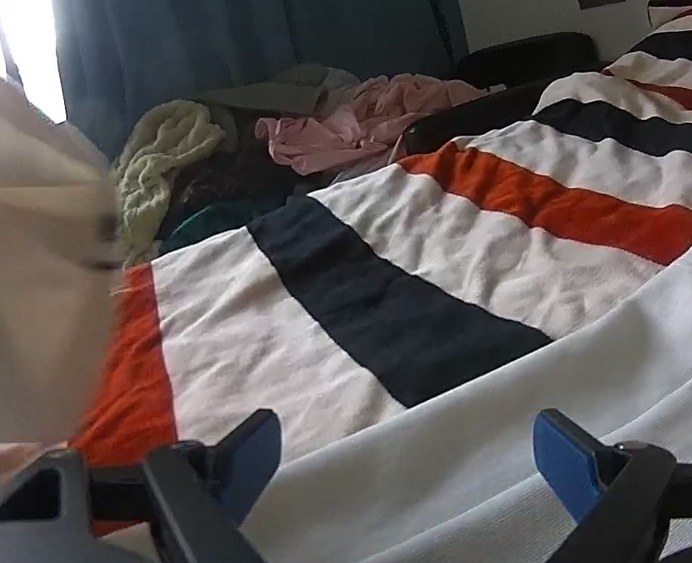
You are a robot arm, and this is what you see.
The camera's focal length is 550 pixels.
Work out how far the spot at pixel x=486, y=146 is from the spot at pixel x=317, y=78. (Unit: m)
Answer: Approx. 0.986 m.
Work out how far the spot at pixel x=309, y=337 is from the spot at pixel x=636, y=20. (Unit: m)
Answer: Approx. 1.409 m.
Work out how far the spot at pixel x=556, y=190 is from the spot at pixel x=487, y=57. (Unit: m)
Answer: Approx. 1.480 m.
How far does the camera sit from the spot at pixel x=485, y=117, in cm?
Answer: Approx. 120.5 cm.
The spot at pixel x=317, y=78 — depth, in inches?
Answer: Approx. 59.8 in.
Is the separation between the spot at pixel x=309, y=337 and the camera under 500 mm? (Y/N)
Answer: Y.
